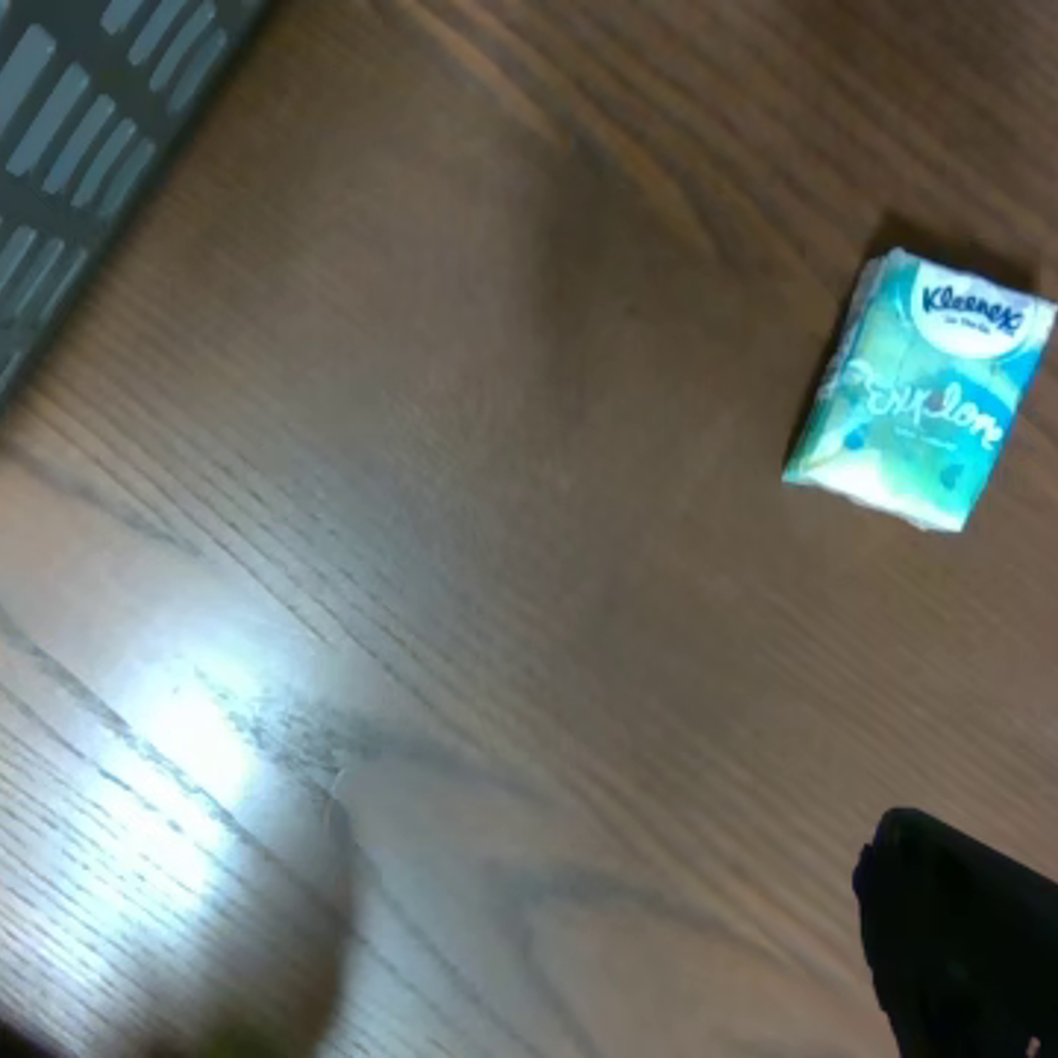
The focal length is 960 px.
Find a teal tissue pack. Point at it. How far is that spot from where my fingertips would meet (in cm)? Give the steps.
Where the fingertips would meet: pixel (380, 869), depth ≈ 9.5 cm
Teal tissue pack: pixel (947, 333), depth ≈ 28.0 cm
Forward = object depth - fingertip depth = 28.0 - 9.5 = 18.5 cm
Right of the fingertips ≈ 16.6 cm
Down from the fingertips ≈ -9.2 cm
Total distance = √(forward² + right² + down²) = √(18.5² + 16.6² + (-9.2)²) = 26.5 cm
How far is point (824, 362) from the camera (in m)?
0.313
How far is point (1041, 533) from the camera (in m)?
0.314
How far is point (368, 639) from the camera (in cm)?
33.2
